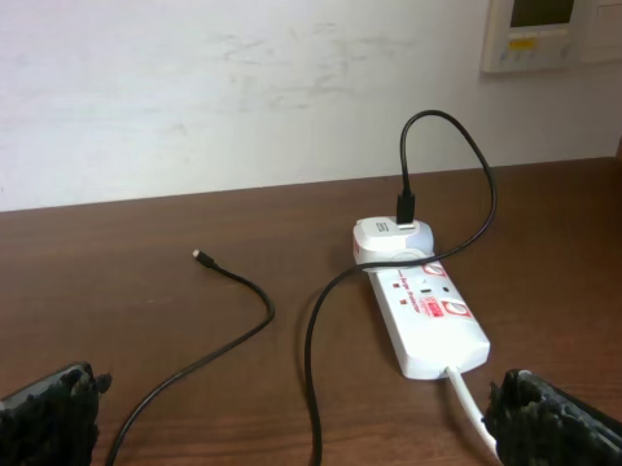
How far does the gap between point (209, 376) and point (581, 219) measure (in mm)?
454

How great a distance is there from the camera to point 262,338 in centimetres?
34.9

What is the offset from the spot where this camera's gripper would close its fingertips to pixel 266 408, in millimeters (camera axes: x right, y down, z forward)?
(-28, 87, 195)

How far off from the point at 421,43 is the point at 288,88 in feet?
0.60

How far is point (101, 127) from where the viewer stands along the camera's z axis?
55.3cm

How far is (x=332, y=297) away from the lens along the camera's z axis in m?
0.39

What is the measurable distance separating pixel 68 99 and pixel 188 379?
1.378 ft

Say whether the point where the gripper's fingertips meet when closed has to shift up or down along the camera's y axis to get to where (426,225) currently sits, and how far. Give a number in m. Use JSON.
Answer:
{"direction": "up", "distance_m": 0.041}

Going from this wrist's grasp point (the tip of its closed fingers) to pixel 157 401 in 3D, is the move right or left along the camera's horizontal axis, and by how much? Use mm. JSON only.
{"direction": "left", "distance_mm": 107}

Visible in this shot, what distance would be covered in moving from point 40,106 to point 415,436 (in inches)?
22.55

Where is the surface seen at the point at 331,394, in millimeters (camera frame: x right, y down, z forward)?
(14, 114, 297)

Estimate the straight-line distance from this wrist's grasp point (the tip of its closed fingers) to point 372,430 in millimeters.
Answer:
205

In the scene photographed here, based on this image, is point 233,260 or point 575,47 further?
point 575,47

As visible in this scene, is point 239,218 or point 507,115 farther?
point 507,115

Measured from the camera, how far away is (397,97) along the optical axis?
0.58 metres

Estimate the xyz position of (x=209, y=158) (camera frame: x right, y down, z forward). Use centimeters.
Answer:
(-14.4, -10.5, 59.2)

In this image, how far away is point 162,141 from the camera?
57.3 cm

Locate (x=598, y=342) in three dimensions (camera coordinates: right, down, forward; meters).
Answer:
(0.223, 0.085, 0.330)

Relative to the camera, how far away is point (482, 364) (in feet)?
1.03

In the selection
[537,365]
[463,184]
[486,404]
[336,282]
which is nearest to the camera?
[486,404]

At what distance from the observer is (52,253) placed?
48.5 cm

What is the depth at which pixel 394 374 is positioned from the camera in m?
0.31

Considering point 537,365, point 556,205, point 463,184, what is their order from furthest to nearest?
point 463,184, point 556,205, point 537,365

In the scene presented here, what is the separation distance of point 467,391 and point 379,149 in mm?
412

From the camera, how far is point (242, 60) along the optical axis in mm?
533

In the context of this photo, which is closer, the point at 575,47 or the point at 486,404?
the point at 486,404

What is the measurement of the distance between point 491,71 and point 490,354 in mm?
411
